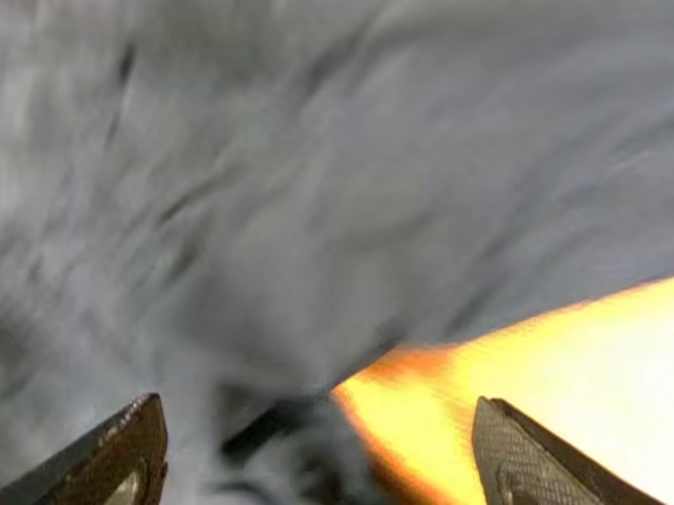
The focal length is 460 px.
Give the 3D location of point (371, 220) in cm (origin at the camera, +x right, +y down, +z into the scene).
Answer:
(1.1, -1.0, 14.9)

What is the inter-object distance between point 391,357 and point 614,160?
0.088 metres

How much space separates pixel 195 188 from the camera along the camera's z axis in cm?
17.6

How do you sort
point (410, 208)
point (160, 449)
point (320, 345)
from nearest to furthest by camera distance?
point (160, 449), point (410, 208), point (320, 345)

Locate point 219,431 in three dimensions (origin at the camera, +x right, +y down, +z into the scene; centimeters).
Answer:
(-4.9, 7.5, 19.0)

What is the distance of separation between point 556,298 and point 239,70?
0.128m

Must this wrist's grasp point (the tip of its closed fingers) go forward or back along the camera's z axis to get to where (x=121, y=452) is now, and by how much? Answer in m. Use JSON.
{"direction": "back", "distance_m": 0.022}

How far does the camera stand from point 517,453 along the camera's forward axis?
0.077 meters

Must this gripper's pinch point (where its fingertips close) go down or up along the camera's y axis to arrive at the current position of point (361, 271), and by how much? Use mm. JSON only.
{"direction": "up", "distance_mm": 28}

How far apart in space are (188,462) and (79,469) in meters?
0.155

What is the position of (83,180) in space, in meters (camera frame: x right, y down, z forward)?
(-0.113, -0.032, 0.200)

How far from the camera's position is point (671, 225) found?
117 millimetres

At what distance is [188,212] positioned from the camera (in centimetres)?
17.9

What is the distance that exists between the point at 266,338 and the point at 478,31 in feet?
0.409

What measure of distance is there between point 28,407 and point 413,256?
0.232m

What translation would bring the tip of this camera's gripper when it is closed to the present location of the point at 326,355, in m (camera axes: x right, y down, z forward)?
(-0.002, 0.003, 0.069)

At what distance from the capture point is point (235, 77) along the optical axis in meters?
0.161

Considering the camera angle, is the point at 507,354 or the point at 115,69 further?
the point at 115,69

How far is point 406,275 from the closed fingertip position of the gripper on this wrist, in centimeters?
6.4

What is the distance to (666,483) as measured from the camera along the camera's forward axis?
0.416ft

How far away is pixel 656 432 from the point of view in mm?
126

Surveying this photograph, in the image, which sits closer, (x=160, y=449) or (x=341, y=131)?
(x=160, y=449)

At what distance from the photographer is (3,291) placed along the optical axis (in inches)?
9.33

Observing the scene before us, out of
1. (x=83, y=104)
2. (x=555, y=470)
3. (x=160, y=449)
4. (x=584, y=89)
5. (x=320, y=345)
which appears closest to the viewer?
(x=555, y=470)

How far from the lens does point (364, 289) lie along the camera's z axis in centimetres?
15.4

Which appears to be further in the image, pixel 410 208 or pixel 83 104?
pixel 83 104

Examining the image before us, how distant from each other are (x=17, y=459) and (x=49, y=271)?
0.123 meters
